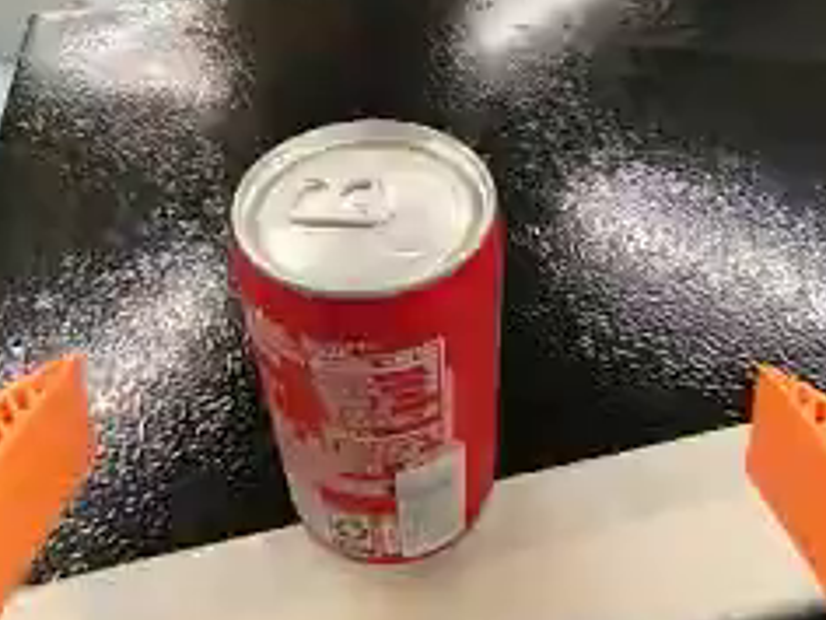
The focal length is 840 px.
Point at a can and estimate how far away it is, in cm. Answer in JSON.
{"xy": [372, 373], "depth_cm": 17.2}
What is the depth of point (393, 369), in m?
0.17
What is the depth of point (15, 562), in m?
0.15
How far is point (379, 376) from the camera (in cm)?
17.3
